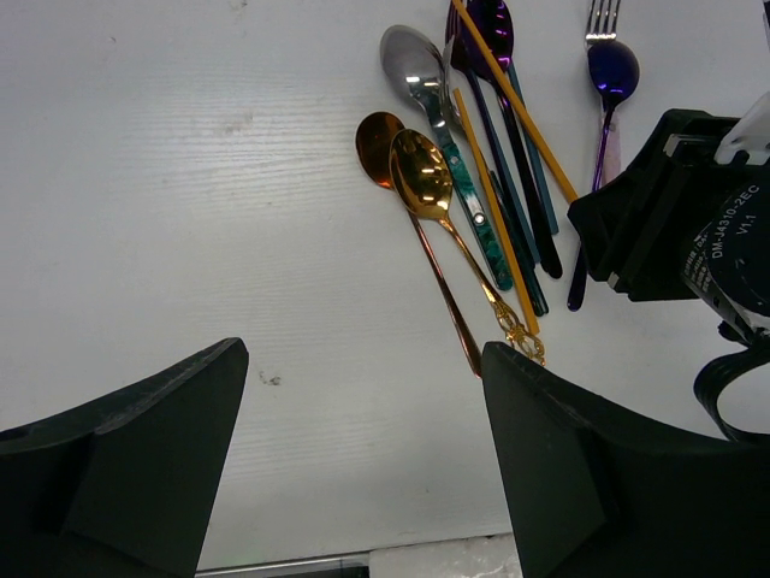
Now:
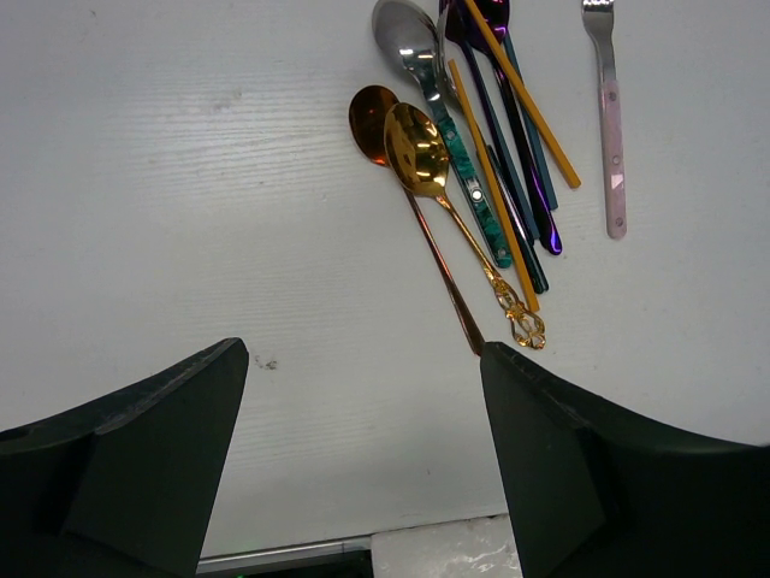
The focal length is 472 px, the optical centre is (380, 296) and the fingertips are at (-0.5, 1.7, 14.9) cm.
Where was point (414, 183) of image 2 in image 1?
[418, 206]
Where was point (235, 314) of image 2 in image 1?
[240, 330]
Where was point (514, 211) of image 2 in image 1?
[515, 234]
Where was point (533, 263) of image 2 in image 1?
[534, 286]
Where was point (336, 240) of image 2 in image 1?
[341, 260]
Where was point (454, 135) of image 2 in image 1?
[457, 160]
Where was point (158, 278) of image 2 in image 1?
[167, 294]
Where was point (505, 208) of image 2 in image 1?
[507, 232]
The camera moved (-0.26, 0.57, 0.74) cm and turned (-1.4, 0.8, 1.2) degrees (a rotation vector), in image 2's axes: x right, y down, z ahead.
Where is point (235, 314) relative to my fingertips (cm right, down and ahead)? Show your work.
In image 1: (240, 330)
Lens distortion: small
Without the rotation = (240, 330) rotated by (1.4, -0.8, -1.2) degrees = (234, 322)
Parallax in y = 322 − 314 = 8 px, too small to triangulate
Estimated depth ≈ 33.4 cm
Right of the camera = (x − centre x) × depth ÷ focal length = (235 − 380) × 33.4 ÷ 472 = -10.3 cm
Down from the camera = (y − centre y) × depth ÷ focal length = (314 − 296) × 33.4 ÷ 472 = 1.3 cm
Offset = (right, down, depth) − fingertips = (-10.3, 1.3, 33.4) − (-0.5, 1.7, 14.9) = (-9.8, -0.4, 18.5) cm
Between the fingers? no
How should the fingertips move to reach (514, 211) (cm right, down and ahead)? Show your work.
In image 1: (515, 234)
Lens distortion: small
Without the rotation = (515, 234) rotated by (1.4, -0.8, -1.2) degrees = (507, 220)
Parallax in y = 220 − 211 = 9 px, too small to triangulate
Estimated depth ≈ 33.7 cm
Right of the camera = (x − centre x) × depth ÷ focal length = (514 − 380) × 33.7 ÷ 472 = 9.6 cm
Down from the camera = (y − centre y) × depth ÷ focal length = (211 − 296) × 33.7 ÷ 472 = -6.1 cm
Offset = (right, down, depth) − fingertips = (9.6, -6.1, 33.7) − (-0.5, 1.7, 14.9) = (10.1, -7.8, 18.8) cm
Between the fingers? no
